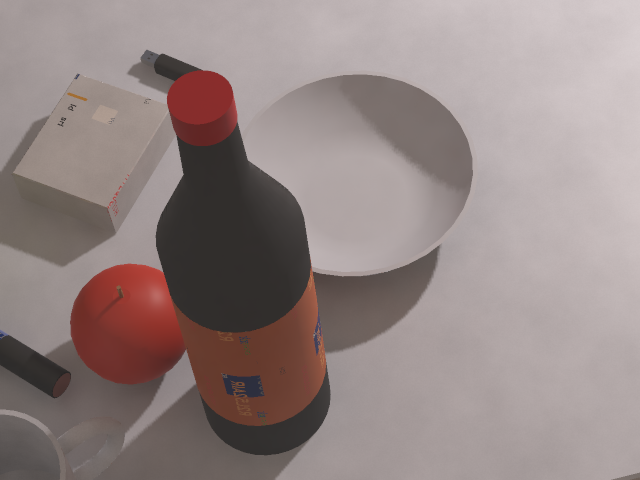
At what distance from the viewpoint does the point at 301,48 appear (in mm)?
1164

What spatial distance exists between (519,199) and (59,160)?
0.292 metres

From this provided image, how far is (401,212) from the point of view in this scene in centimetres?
108.4

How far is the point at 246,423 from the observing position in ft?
3.192

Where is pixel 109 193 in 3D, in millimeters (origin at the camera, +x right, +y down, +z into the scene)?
(-132, -29, 1077)

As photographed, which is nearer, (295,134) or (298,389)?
(298,389)

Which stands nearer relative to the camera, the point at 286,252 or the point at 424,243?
the point at 286,252

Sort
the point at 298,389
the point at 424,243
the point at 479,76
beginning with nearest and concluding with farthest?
the point at 298,389 → the point at 424,243 → the point at 479,76

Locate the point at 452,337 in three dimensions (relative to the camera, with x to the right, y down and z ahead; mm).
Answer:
(80, 59, 1040)

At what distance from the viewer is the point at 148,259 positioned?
1.085 meters

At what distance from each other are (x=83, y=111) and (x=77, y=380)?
0.596ft

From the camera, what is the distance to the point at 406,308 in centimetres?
105.3

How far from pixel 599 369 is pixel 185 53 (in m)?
0.359

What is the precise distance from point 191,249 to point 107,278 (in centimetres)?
17.8

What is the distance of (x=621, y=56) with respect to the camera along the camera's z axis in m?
1.141

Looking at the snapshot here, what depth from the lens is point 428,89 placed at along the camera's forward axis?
109.4 cm

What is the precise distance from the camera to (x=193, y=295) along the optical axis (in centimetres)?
85.8
